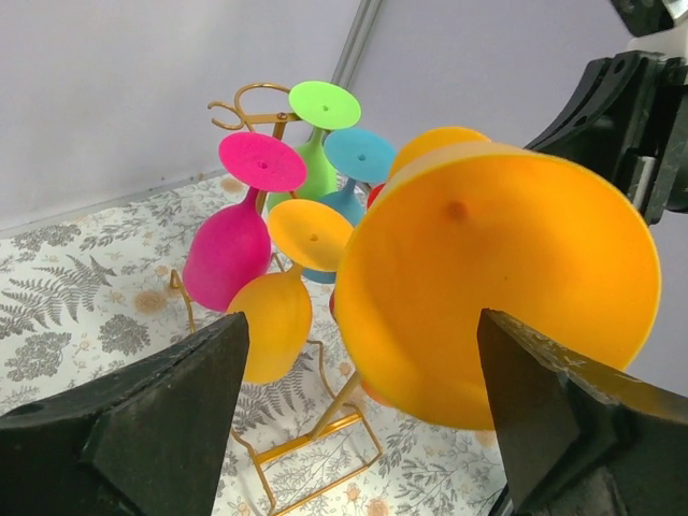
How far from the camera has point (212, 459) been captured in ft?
0.383

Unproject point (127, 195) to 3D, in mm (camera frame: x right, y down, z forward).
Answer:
(-347, -101, 762)

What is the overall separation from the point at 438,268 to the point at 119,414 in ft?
0.368

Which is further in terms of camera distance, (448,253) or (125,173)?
(125,173)

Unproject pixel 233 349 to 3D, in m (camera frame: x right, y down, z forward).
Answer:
(-0.032, 0.027, 0.136)

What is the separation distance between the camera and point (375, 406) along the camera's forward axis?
666mm

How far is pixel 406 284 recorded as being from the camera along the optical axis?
0.522ft

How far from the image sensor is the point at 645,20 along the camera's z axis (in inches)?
9.47

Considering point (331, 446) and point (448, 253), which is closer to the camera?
point (448, 253)

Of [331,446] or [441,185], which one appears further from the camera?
[331,446]

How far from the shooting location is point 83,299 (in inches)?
24.43

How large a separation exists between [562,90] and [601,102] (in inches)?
20.46

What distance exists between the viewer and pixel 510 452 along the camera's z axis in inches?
4.42

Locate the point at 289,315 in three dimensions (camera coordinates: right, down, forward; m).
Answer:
(-0.046, 0.049, 0.398)

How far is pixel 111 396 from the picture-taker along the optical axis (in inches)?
3.18

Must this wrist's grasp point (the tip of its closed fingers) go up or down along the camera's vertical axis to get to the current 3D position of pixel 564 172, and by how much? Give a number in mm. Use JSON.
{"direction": "up", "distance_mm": 45}

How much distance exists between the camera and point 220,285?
0.449 m

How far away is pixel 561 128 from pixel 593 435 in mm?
230

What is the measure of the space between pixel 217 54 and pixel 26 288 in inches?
16.28

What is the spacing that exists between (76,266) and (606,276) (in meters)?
0.680

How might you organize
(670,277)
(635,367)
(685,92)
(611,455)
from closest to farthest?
(611,455) < (685,92) < (670,277) < (635,367)

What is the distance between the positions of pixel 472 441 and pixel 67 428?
0.710 metres

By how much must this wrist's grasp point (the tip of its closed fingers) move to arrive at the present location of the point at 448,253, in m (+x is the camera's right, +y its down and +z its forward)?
(0.030, -0.022, 0.011)

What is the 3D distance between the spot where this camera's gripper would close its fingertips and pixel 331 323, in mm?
594

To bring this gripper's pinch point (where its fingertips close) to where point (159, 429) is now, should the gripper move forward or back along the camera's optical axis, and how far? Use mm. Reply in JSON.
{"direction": "back", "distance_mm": 60}

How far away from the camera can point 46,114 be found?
0.582 m

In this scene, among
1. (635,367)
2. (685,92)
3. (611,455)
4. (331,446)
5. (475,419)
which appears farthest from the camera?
(635,367)
